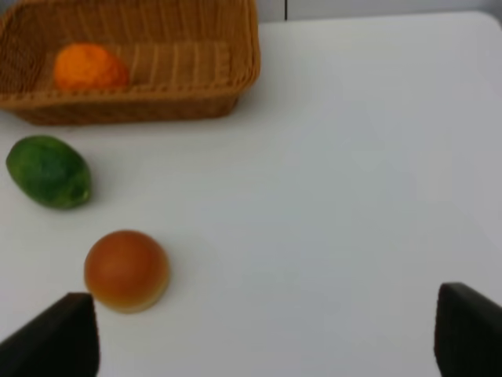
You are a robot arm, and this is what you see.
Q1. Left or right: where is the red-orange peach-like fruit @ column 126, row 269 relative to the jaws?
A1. left

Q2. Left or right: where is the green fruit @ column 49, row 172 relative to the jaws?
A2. left

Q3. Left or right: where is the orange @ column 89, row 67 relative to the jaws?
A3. left

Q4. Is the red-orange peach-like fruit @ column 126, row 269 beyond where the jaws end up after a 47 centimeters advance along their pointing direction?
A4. no

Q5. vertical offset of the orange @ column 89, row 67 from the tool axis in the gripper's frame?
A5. 0.2 centimeters up

